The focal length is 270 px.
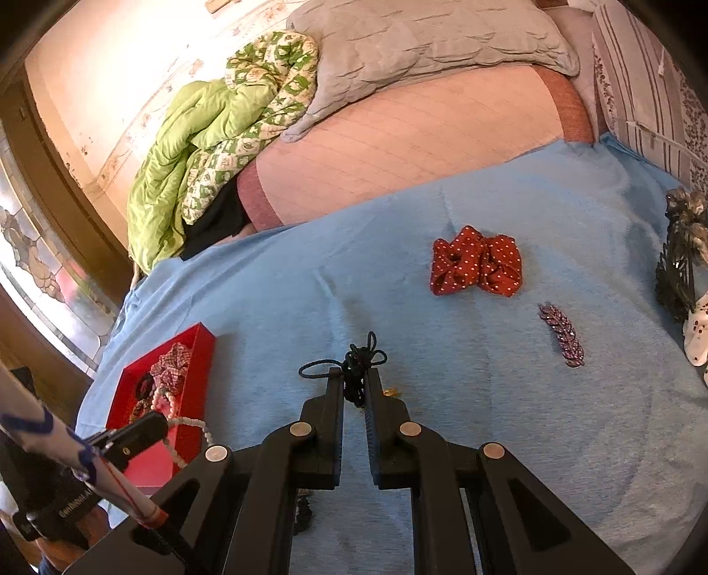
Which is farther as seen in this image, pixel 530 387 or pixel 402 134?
pixel 402 134

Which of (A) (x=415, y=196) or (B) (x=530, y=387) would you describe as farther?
(A) (x=415, y=196)

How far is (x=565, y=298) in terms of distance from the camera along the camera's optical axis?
0.587 ft

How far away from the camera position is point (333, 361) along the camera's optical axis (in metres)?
0.23

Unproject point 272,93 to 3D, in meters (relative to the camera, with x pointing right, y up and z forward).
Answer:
(-0.149, 0.409, 0.393)

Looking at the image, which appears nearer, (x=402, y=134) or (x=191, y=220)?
(x=402, y=134)

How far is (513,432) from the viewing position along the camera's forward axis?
0.14m

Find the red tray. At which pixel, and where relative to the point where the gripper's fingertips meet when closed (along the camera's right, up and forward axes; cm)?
[195,354], offset (-20.2, -2.9, 17.9)

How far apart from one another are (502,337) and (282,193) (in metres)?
0.49

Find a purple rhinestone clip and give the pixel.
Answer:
[562, 334]

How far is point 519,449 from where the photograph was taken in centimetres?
13.0

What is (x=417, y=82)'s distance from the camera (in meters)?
0.36

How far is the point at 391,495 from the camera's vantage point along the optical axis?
0.479 ft

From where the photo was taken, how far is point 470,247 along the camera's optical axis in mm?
223

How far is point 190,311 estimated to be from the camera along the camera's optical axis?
1.541 feet

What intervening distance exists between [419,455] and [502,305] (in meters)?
0.19

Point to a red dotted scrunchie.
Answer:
[476, 261]

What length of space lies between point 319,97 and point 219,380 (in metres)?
0.49

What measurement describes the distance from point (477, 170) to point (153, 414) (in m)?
0.54

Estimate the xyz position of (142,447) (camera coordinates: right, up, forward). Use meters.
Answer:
(-0.140, -0.097, 0.124)
